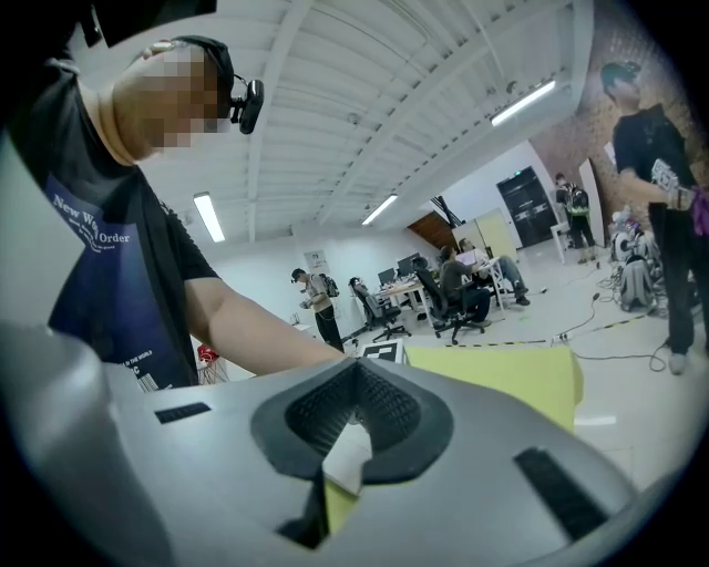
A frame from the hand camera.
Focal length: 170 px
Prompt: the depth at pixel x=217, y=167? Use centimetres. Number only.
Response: 140.6

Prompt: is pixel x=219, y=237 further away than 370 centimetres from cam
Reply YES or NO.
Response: NO

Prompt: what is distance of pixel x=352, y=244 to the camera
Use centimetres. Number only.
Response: 428.8

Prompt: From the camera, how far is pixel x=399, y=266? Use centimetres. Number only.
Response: 356.0

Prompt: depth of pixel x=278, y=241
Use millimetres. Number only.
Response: 3414

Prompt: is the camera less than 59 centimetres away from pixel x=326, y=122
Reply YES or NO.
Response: NO

